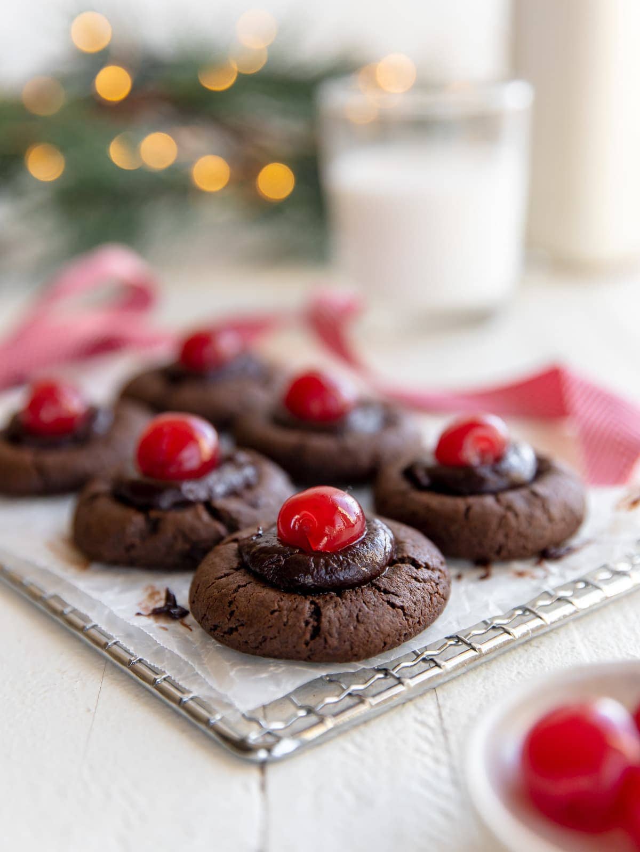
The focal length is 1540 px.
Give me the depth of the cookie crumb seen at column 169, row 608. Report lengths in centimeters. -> Close to 36.7 cm.
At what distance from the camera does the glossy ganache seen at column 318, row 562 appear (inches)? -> Its depth is about 13.6 in.
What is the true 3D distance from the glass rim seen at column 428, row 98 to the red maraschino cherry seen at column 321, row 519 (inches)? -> Approximately 9.8 in.
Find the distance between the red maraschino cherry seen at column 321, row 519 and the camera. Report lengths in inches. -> About 13.6 in.
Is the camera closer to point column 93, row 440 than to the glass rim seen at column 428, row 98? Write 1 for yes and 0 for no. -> 1
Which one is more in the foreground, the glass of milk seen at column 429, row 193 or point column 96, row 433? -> Going with point column 96, row 433.
